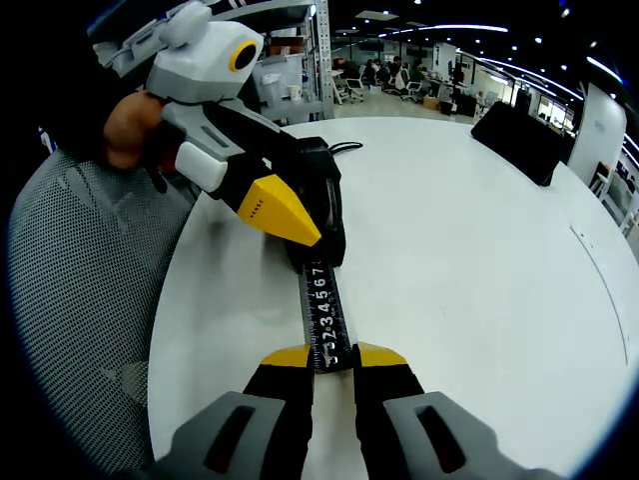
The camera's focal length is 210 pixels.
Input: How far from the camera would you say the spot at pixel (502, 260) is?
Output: 15.3 cm
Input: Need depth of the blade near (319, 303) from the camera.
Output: 13.0 cm
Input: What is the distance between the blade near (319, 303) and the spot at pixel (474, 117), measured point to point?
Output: 534.9 cm
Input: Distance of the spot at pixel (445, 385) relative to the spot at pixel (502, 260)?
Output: 13.3 cm
